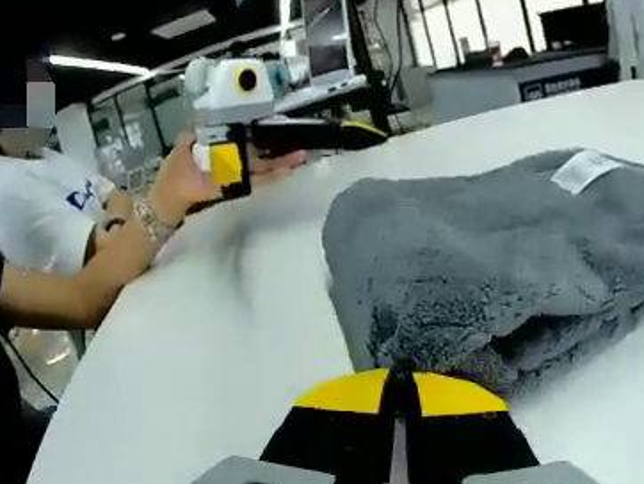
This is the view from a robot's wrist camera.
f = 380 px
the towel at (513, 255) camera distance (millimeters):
152
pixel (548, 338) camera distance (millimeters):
127
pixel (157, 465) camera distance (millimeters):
159
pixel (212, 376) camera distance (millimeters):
219
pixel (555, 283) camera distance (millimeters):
128
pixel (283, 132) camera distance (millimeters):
357
